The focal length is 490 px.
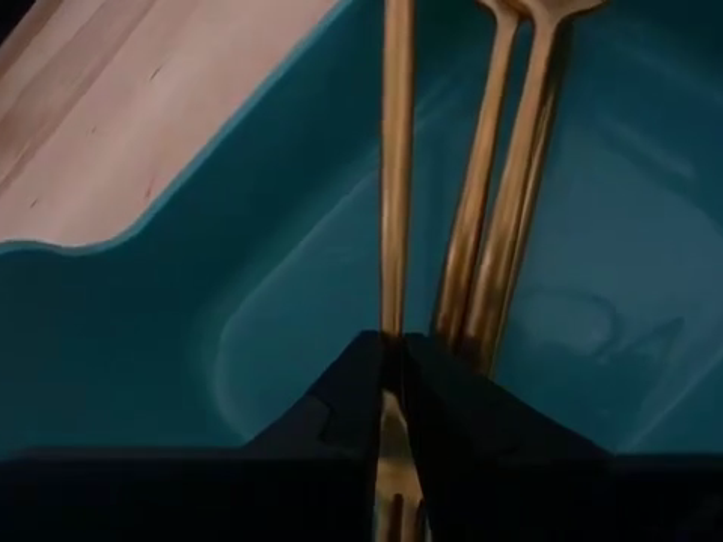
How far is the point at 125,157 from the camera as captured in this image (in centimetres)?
19.9

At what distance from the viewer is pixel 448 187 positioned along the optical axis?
0.514 feet

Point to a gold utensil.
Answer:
(395, 166)

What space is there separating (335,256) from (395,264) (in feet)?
0.14

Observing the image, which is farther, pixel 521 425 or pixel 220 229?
pixel 220 229

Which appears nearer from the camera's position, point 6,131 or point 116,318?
point 116,318

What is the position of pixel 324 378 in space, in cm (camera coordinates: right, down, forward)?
(-0.6, 1.8, 8.0)

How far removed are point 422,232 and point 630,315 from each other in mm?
64

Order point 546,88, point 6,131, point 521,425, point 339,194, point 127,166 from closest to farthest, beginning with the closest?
point 521,425 < point 546,88 < point 339,194 < point 127,166 < point 6,131

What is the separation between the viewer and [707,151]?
13.7 cm

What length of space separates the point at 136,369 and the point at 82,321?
0.02 meters

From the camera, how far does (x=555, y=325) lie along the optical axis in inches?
5.50

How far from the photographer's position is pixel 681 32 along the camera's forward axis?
137 millimetres

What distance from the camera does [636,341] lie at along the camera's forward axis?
0.13m

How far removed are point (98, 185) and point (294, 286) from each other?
10.5cm

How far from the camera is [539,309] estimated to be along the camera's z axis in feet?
0.47

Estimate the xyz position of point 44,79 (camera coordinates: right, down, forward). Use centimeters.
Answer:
(-14.6, -8.8, 22.1)

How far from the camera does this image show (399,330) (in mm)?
114
